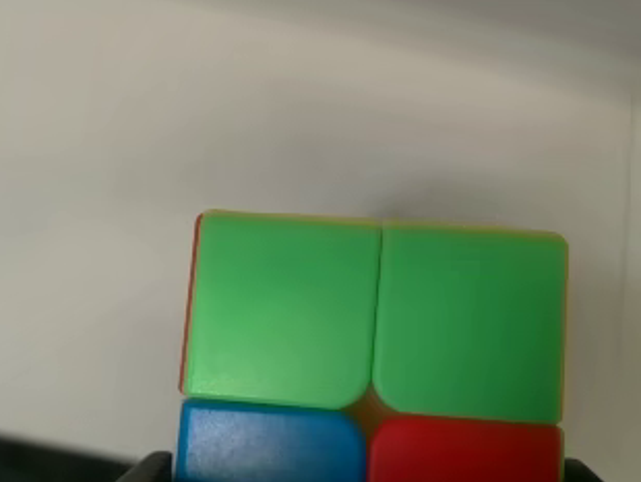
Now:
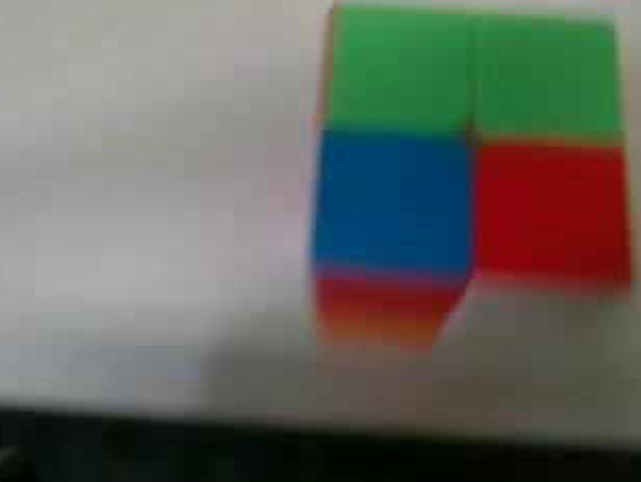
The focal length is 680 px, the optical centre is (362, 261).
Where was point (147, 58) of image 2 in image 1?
[91, 129]
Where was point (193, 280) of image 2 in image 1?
[96, 332]
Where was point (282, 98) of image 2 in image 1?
[203, 183]
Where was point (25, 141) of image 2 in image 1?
out of view
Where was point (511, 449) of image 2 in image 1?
out of view
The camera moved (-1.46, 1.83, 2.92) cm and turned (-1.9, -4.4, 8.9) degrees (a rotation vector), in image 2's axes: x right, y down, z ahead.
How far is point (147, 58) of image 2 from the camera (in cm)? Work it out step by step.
In image 1: (91, 129)
Lens distortion: small
Corrected for the turn = (91, 129) rotated by (1.9, 4.4, -8.9) degrees = (130, 148)
Disparity in y = 148 - 58 = 90 px
Pixels from centre = 148 - 261 = -113 px
Depth = (focal length * move down - pixels from centre * move ahead) / disparity = (680 * 1.83 - (-113) * 2.92) / 90 = (1244.4 - (-329.96)) / 90 = 1574.36 / 90 = 17.5 cm
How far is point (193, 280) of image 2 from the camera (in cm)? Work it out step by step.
In image 1: (96, 332)
Lens distortion: small
Corrected for the turn = (96, 332) rotated by (1.9, 4.4, -8.9) degrees = (167, 343)
Disparity in y = 343 - 280 = 63 px
Pixels from centre = 343 - 261 = 82 px
Depth = (focal length * move down - pixels from centre * move ahead) / disparity = (680 * 1.83 - 82 * 2.92) / 63 = (1244.4 - 239.44) / 63 = 1004.96 / 63 = 16.0 cm
